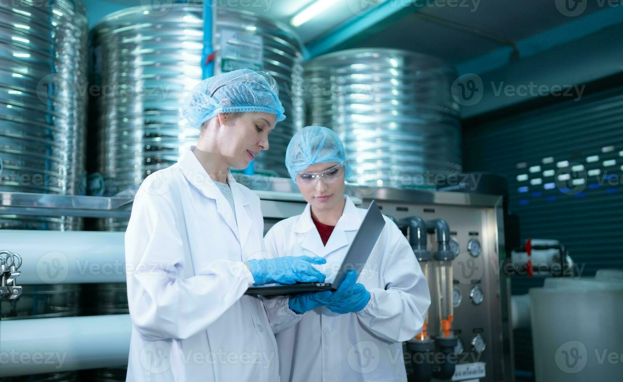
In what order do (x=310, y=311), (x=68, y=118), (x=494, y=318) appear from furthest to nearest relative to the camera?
(x=494, y=318), (x=68, y=118), (x=310, y=311)

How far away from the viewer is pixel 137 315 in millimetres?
1260

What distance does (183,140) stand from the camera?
2.43m

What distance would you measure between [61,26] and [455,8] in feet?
8.04

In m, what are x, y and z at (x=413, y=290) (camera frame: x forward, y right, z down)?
(1.86, 0.37, 0.36)

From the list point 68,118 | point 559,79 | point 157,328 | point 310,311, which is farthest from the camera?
point 559,79

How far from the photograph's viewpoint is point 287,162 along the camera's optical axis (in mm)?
2020

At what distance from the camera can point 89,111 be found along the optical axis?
2.76 metres

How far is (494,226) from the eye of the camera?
2.95 meters

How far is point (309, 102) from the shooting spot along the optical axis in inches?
127

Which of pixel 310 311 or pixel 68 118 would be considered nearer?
pixel 310 311

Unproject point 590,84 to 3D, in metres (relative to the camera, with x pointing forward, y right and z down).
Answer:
(3.65, 2.00, -0.76)

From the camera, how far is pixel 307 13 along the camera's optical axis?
11.8 ft

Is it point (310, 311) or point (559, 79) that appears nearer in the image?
point (310, 311)

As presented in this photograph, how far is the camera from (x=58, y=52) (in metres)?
2.31

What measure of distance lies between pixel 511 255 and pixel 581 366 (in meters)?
0.75

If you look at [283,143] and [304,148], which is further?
[283,143]

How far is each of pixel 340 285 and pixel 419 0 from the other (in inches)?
85.3

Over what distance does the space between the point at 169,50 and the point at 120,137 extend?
0.49m

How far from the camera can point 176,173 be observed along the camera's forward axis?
59.1 inches

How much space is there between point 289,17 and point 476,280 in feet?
7.30

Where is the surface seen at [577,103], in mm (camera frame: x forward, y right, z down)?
(3871, 2022, -662)

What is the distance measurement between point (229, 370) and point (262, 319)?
0.68ft
